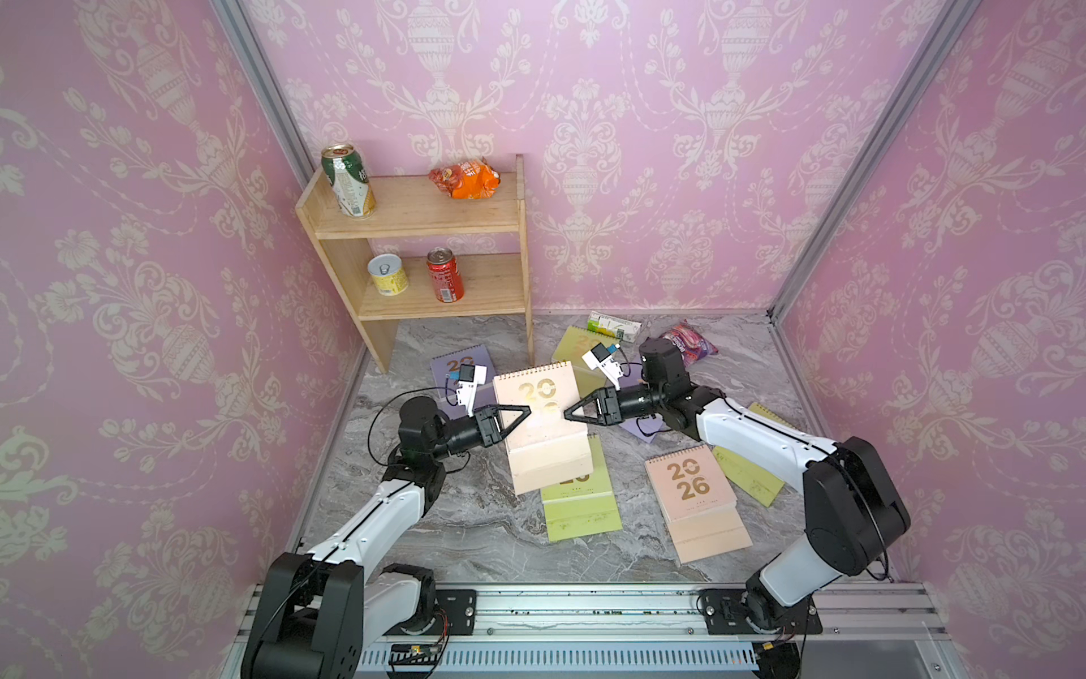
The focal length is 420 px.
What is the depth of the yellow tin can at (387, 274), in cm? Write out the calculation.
Endpoints: (387, 253), (387, 296)
Actual size ≈ 9.9 cm
Size in pixels = 296 − 253 = 43 px
Distance = focal length × actual size / size in pixels = 420 × 9.9 / 43 = 96.7 cm
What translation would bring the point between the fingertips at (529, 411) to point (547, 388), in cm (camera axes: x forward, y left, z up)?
0.8, -3.4, 4.2
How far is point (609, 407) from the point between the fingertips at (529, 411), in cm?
15.0
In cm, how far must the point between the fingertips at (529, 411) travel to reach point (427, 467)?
20.1
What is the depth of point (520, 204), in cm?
74.6
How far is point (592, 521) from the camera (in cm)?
85.2
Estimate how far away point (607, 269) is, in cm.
114.3
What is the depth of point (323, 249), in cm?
79.4
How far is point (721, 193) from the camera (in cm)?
97.2
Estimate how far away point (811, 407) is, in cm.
108.7
